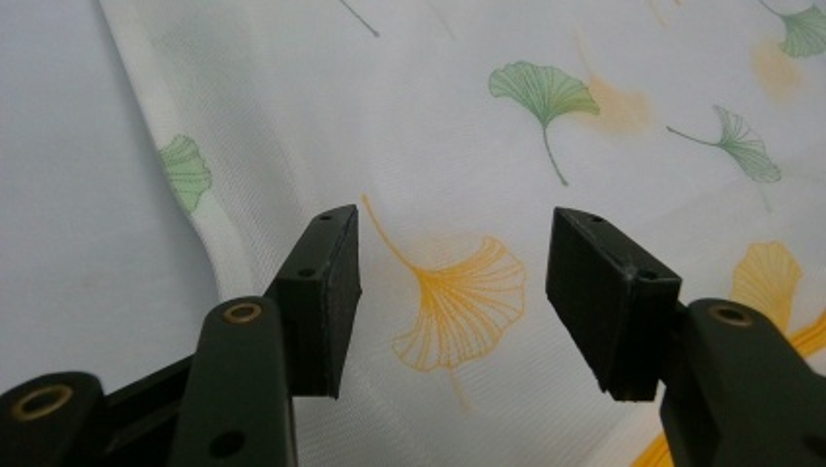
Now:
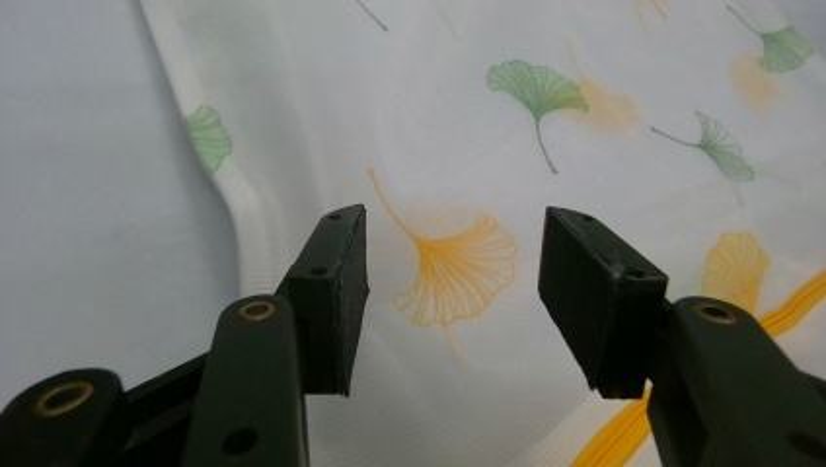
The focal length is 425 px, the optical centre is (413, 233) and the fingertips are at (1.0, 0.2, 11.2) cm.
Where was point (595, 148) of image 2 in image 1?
[607, 155]
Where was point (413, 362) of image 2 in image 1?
[416, 413]
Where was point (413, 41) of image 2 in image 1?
[408, 47]
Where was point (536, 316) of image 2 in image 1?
[552, 350]
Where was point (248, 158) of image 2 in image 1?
[227, 186]
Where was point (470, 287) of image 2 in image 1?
[476, 322]
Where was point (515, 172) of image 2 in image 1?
[522, 186]
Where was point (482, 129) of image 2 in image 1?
[485, 140]
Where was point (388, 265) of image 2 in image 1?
[386, 303]
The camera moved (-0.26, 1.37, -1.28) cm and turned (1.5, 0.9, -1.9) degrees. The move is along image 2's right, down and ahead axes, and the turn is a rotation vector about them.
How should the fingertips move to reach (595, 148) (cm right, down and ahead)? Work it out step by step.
In image 1: (607, 155)
Lens distortion: small
Corrected for the turn = (607, 155) rotated by (-1.5, -0.9, 1.9) degrees = (600, 173)
Parallax in y = 173 - 148 = 25 px
Pixels from centre = 173 - 233 = -60 px
Depth = (focal length * move down - pixels from centre * move ahead) / parallax = (425 * 1.37 - (-60) * (-1.28)) / 25 = (582.25 - 76.8) / 25 = 505.45 / 25 = 20.2 cm
Right of the camera = (x - centre x) * depth / focal length = (595 - 413) * 20.2 / 425 = 8.7 cm
Down from the camera = (y - centre y) * depth / focal length = (148 - 233) * 20.2 / 425 = -4.0 cm
Offset = (right, down, depth) - fingertips = (8.7, -4.0, 20.2) - (1.0, 0.2, 11.2) = (7.7, -4.2, 9.0) cm
If I closed now, would that point be between the fingertips? no
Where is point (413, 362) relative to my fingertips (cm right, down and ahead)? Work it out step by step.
In image 1: (416, 413)
Lens distortion: small
Corrected for the turn = (416, 413) rotated by (-1.5, -0.9, 1.9) degrees = (403, 426)
Parallax in y = 426 - 362 = 64 px
Pixels from centre = 426 - 233 = 193 px
Depth = (focal length * move down - pixels from centre * move ahead) / parallax = (425 * 1.37 - 193 * (-1.28)) / 64 = (582.25 - (-247.04)) / 64 = 829.29 / 64 = 13.0 cm
Right of the camera = (x - centre x) * depth / focal length = (413 - 413) * 13.0 / 425 = 0.0 cm
Down from the camera = (y - centre y) * depth / focal length = (362 - 233) * 13.0 / 425 = 3.9 cm
Offset = (right, down, depth) - fingertips = (0.0, 3.9, 13.0) - (1.0, 0.2, 11.2) = (-1.0, 3.7, 1.8) cm
If I closed now, would that point be between the fingertips? no
